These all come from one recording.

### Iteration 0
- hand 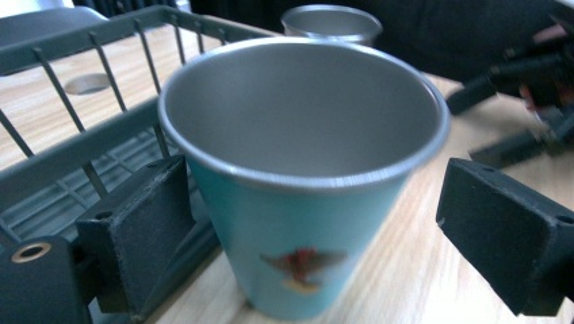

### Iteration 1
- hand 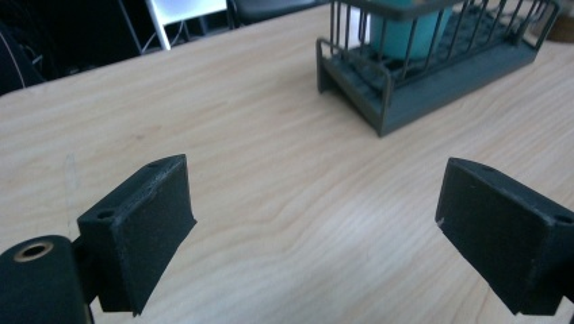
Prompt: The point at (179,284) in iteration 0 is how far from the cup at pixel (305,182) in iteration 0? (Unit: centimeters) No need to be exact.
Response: 13 centimeters

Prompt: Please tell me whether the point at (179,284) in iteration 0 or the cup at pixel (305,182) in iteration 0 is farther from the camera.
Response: the point at (179,284) in iteration 0

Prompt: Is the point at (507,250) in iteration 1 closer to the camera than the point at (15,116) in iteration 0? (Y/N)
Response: Y

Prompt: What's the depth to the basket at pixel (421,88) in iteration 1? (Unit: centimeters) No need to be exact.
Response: 27 centimeters

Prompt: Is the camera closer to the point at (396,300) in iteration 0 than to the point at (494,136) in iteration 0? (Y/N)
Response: Y

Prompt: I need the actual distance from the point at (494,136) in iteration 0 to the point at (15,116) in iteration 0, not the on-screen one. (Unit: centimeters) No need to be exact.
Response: 44 centimeters

